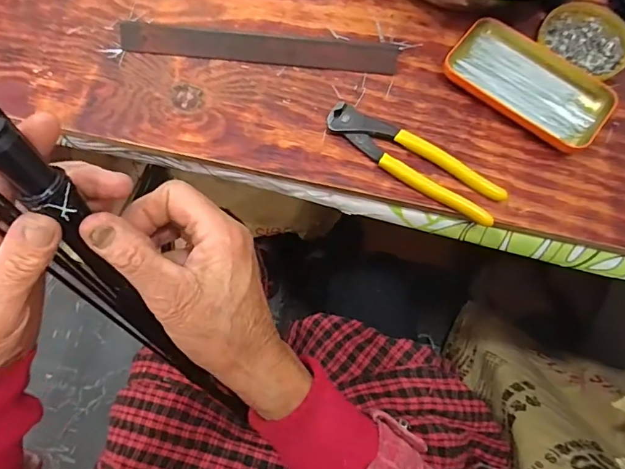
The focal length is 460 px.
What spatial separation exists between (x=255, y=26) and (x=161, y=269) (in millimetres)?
314

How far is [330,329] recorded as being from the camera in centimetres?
57.6

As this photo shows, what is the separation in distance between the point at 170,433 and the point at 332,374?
0.187 m

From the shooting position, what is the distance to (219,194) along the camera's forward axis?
4.241 feet

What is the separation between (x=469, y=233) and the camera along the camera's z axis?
433 millimetres

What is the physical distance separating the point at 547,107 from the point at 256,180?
0.277 meters

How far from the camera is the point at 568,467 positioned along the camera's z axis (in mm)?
629

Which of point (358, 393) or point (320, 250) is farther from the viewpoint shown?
point (320, 250)

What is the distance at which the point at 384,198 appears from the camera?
1.362 feet

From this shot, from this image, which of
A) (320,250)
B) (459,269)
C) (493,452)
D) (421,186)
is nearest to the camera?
(421,186)

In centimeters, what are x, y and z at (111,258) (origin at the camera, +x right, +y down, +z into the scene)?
(-10.5, 1.2, 23.8)

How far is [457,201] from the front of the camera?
0.404 metres

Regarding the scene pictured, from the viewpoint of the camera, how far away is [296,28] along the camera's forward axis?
460mm

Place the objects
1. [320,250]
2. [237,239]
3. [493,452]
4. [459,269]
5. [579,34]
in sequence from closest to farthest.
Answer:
[237,239], [579,34], [493,452], [320,250], [459,269]

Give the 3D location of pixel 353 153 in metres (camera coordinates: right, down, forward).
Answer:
(0.037, -0.074, 0.422)

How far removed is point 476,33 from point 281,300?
31.84 inches

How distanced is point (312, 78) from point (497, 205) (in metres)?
0.207

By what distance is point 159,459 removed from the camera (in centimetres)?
44.9

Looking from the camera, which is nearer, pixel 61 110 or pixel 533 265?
pixel 61 110

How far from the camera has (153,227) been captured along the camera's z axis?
269 millimetres

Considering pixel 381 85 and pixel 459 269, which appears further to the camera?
pixel 459 269

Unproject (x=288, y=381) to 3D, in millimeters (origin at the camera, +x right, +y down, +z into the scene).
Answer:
(-14, 82, 264)

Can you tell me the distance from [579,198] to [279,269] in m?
0.795
